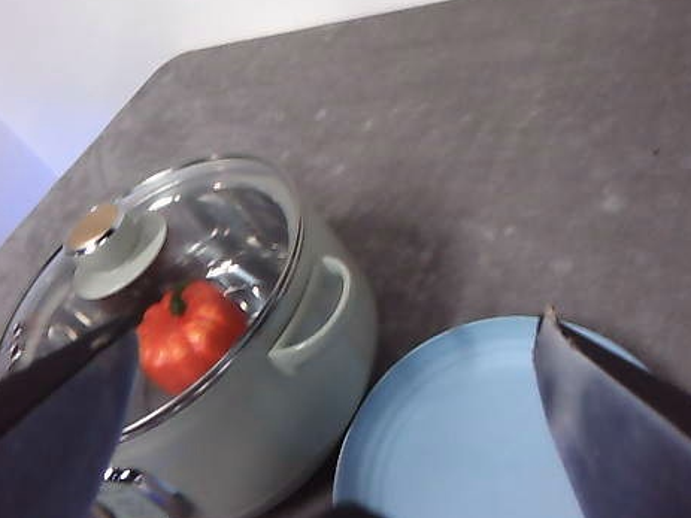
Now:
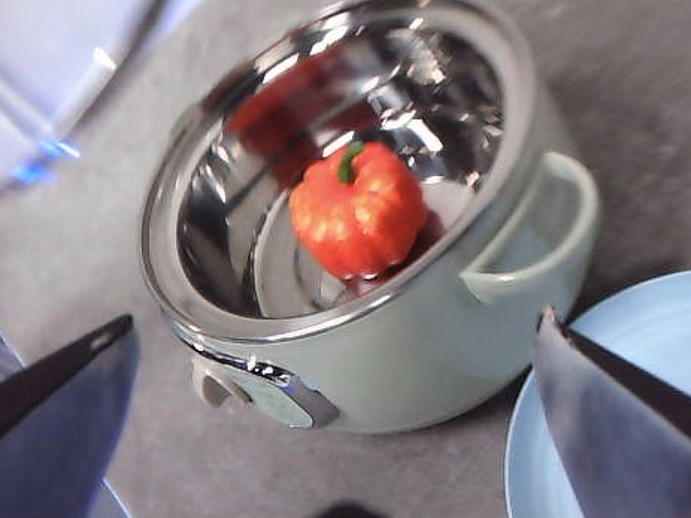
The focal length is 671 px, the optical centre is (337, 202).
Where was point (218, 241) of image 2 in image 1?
hidden
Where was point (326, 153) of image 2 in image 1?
[161, 297]
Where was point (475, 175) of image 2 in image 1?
hidden
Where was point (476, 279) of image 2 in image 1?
[279, 354]
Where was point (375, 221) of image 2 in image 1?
[204, 339]
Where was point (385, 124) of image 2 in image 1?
[211, 272]
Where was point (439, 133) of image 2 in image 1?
[253, 270]
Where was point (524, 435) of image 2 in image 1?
[346, 491]
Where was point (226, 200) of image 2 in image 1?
hidden
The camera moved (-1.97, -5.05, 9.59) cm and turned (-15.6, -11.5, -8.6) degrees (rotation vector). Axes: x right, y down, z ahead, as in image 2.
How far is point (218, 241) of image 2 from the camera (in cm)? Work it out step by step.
In image 1: hidden, so can't triangulate
Depth by eye ≈ 42.5 cm
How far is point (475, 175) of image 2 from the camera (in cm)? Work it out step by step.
In image 1: hidden, so can't triangulate
Depth by eye ≈ 42.9 cm
